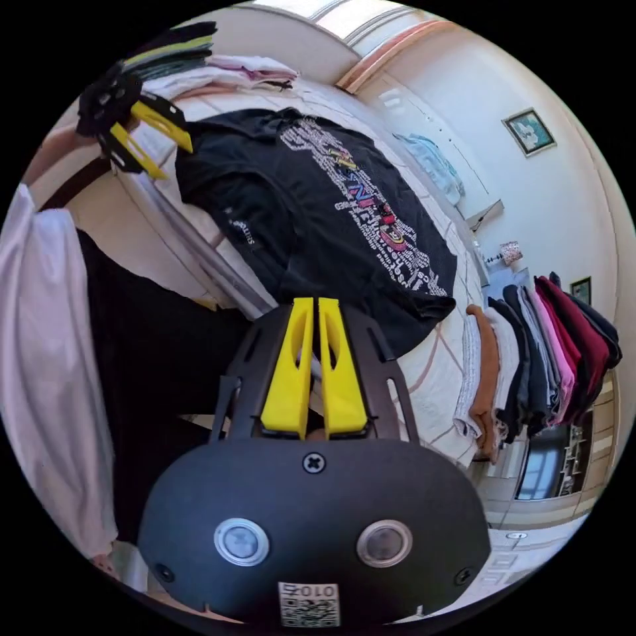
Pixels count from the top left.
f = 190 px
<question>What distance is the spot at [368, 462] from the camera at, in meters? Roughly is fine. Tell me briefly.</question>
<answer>It's about 0.05m away.</answer>
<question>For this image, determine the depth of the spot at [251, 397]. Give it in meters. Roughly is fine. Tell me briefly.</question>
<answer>Approximately 0.07m.</answer>
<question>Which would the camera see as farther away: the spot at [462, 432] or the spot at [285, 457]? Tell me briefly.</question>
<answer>The farther one is the spot at [462, 432].</answer>
